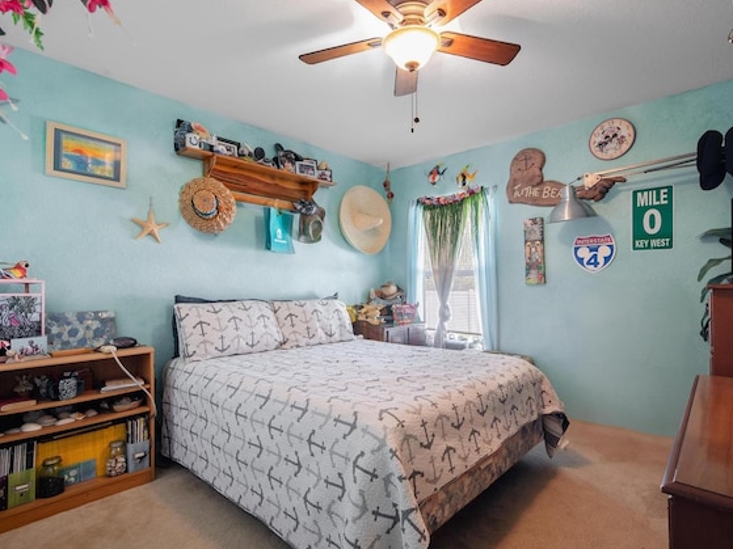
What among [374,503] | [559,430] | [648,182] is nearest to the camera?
[374,503]

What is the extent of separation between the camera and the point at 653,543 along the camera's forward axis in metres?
1.58

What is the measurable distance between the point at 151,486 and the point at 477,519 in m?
1.81

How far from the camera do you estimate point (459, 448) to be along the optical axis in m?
1.56

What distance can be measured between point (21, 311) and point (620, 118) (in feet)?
13.4

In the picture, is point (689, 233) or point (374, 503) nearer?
point (374, 503)

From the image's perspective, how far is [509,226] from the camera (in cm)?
345

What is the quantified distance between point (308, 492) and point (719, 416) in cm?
143

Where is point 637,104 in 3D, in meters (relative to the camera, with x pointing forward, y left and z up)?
(2.74, -2.06, 1.29)

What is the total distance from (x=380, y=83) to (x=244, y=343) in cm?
200

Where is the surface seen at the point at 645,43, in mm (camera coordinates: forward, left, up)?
(2031, -1570, 1295)

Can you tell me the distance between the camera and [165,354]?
272cm

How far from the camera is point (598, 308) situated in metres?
2.94

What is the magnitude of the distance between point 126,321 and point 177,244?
2.06 ft

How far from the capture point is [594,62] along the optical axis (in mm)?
2216

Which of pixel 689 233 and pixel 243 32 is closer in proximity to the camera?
pixel 243 32

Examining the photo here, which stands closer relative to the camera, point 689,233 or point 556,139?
point 689,233

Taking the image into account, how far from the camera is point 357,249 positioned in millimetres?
4057

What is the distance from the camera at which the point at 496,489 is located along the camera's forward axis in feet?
6.81

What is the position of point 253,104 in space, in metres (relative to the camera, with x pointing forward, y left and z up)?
(2.85, 0.84, 1.28)

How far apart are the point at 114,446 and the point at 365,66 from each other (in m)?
2.67

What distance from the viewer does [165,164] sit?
277 centimetres

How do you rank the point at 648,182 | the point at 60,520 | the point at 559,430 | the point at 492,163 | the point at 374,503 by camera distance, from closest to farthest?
the point at 374,503 < the point at 60,520 < the point at 559,430 < the point at 648,182 < the point at 492,163
